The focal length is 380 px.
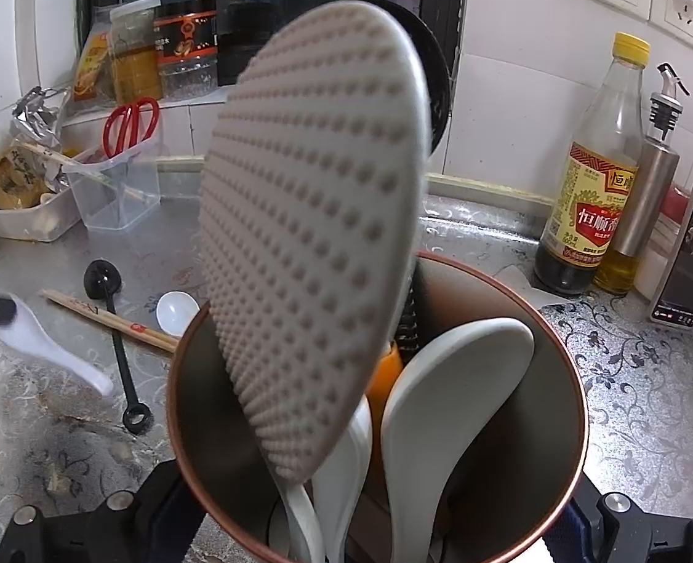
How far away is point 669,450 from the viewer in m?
0.177

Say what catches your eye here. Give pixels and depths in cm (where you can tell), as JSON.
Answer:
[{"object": "copper-coloured utensil holder", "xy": [488, 505], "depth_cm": 9.3}, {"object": "white tray", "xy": [29, 219]}, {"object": "tabletop", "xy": [660, 425], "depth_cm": 19.5}, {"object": "clear tub", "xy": [119, 185]}, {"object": "vinegar bottle", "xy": [596, 191], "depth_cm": 24.9}, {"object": "smooth white rice scoop", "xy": [451, 394]}]

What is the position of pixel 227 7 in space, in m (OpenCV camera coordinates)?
(-0.174, -0.397, 0.420)

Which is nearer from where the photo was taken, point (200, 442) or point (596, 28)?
point (200, 442)

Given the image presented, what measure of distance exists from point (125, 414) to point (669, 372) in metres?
0.426

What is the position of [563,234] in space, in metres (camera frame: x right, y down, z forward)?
(0.186, -0.044, 0.287)

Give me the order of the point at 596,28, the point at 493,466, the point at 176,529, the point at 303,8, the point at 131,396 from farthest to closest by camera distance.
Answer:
the point at 303,8, the point at 596,28, the point at 131,396, the point at 493,466, the point at 176,529

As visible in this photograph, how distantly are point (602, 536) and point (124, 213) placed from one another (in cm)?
46.4

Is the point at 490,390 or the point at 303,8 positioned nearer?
the point at 490,390

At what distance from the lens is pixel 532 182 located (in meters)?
0.363

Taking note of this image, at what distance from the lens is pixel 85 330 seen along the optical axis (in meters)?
0.260

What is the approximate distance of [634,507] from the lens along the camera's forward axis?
5.4cm

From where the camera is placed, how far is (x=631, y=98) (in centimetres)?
20.9

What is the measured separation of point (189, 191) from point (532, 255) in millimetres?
404

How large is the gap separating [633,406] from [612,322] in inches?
3.87

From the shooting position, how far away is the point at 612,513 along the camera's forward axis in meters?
0.055

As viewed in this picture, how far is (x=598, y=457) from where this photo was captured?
182 mm

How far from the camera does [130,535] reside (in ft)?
0.178
